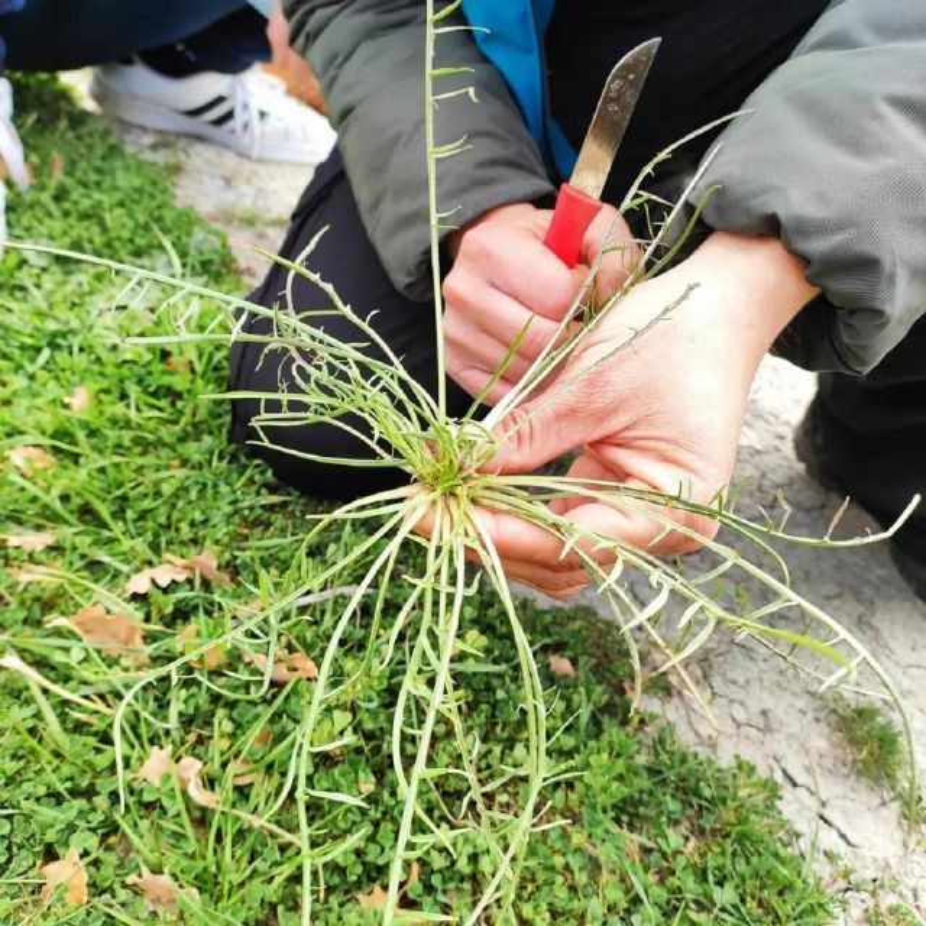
The object referred to as the white sneaker located at 217,109 is roughly 238 mm long.
Side to side, the width of the knife is about 17 mm.
As for the knife and the white sneaker located at 217,109, the farther away is the white sneaker.
The segment joining the knife located at 599,152 and the white sneaker located at 217,109 has a length of 666 mm.
